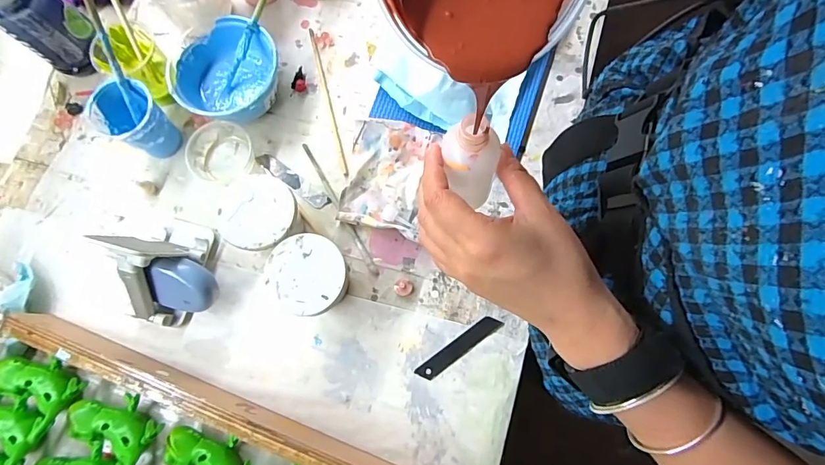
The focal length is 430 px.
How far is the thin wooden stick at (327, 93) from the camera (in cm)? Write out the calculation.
Endpoints: (310, 27), (347, 176)
Real size ≈ 17.8 cm
Apparent size = sqrt((347 - 310)^2 + (176 - 27)^2) = 154 px
Distance = focal length * real size / apparent size = 430 * 17.8 / 154 = 49.7 cm
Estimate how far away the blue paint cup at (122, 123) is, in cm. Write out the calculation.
Endpoints: (87, 100), (182, 143)
Real size ≈ 11.2 cm
Apparent size = sqrt((182 - 87)^2 + (143 - 100)^2) = 104 px
Distance = focal length * real size / apparent size = 430 * 11.2 / 104 = 46.3 cm
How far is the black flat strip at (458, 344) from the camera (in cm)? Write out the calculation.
Endpoints: (420, 376), (496, 319)
Real size ≈ 9.6 cm
Apparent size = sqrt((496 - 420)^2 + (376 - 319)^2) = 95 px
Distance = focal length * real size / apparent size = 430 * 9.6 / 95 = 43.5 cm
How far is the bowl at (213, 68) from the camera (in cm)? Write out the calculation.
Endpoints: (166, 73), (278, 72)
Real size ≈ 12.4 cm
Apparent size = sqrt((278 - 166)^2 + (73 - 72)^2) = 112 px
Distance = focal length * real size / apparent size = 430 * 12.4 / 112 = 47.6 cm
